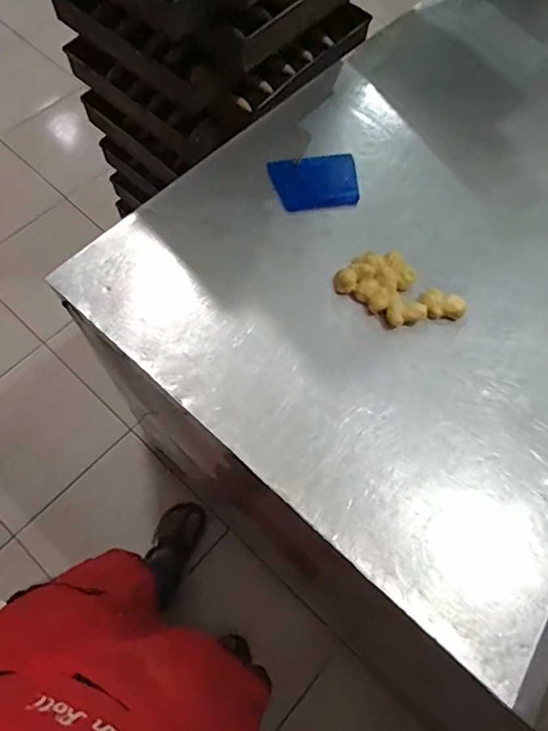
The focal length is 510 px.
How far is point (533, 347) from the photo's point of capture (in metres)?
0.652

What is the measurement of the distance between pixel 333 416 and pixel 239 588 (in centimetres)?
87.5

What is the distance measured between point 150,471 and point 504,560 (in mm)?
1041

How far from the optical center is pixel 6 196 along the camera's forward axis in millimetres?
1868

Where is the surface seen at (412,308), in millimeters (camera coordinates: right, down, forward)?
(175, -71, 642)

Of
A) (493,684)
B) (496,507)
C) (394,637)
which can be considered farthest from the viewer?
(394,637)

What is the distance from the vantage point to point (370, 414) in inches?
24.09

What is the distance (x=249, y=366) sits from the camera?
63.1cm

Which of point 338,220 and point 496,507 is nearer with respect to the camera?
point 496,507

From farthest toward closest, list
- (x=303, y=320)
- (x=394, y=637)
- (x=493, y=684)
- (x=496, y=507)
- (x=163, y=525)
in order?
(x=163, y=525) > (x=394, y=637) > (x=303, y=320) > (x=496, y=507) > (x=493, y=684)

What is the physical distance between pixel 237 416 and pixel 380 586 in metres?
0.244

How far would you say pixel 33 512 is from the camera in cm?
132.4

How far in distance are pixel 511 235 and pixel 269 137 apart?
38.0 centimetres

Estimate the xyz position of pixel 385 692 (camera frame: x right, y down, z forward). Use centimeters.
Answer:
(25.3, 74.2, 115.1)

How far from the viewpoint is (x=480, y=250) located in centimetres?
70.7

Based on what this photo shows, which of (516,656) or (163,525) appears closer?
(516,656)

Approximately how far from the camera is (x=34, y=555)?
128.2 cm

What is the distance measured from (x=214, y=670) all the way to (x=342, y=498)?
377 millimetres

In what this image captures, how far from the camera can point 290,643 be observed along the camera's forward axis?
1256 mm

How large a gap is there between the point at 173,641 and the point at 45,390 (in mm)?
977

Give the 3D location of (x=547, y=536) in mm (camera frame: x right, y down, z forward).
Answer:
(305, 191, 566)

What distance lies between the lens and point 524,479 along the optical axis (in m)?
0.592
